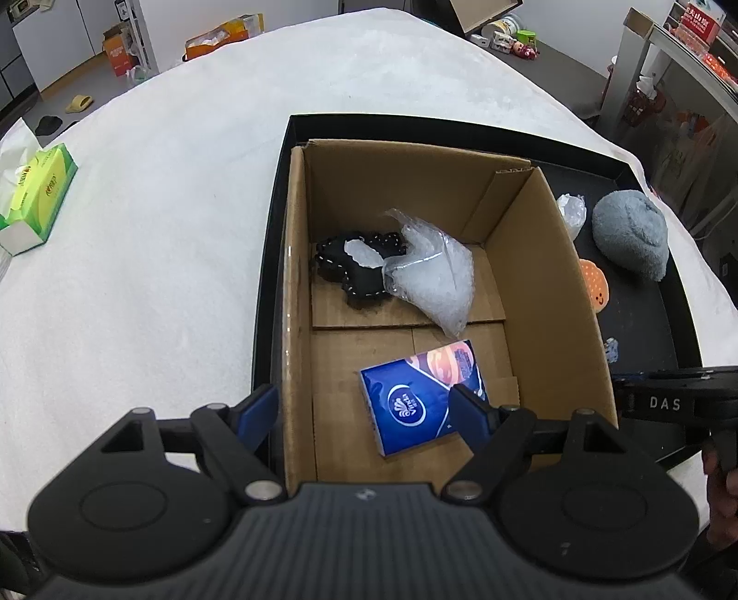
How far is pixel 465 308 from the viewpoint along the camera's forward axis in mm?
224

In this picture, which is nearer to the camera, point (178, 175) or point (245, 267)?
point (245, 267)

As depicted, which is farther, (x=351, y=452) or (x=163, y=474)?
(x=351, y=452)

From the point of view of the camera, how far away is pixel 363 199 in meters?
0.22

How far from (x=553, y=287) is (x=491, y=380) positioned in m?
0.08

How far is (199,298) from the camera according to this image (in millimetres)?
250

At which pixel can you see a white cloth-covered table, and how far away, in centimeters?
(162, 231), 28.0 centimeters

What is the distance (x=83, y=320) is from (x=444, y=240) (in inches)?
12.65

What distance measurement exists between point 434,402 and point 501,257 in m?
0.13

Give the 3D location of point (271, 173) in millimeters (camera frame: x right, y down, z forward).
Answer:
(-91, -130, 310)

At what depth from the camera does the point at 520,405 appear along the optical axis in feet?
0.72

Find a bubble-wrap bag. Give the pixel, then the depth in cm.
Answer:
[434, 277], 22.0 cm

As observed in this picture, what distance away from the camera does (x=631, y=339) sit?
10.19 inches

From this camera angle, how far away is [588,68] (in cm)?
62.6

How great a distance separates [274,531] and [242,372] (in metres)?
0.20

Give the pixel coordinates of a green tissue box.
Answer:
(37, 199)

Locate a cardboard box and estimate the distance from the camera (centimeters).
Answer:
[544, 286], 19.5 centimeters

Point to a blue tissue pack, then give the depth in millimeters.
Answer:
(415, 397), 190 millimeters

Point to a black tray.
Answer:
[678,351]

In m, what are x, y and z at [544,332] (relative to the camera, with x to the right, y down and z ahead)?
(0.114, 0.016, 0.198)

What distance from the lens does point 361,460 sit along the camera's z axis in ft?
0.65

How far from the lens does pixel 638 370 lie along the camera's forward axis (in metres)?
0.25
